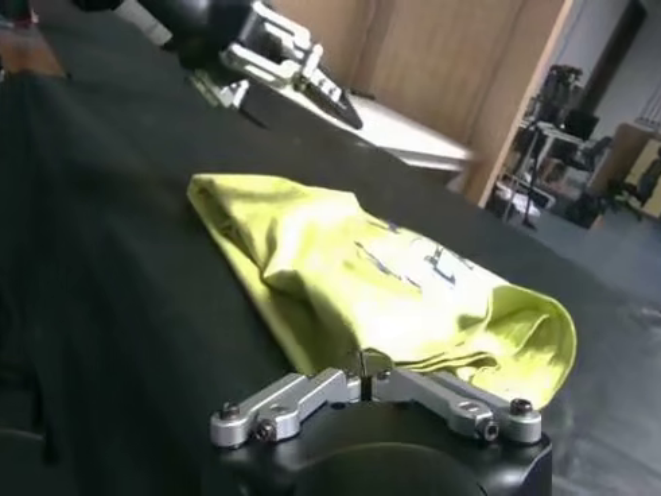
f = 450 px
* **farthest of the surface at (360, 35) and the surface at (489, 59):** surface at (360, 35)
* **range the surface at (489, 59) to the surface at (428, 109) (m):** 0.27
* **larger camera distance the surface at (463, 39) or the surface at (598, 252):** surface at (598, 252)
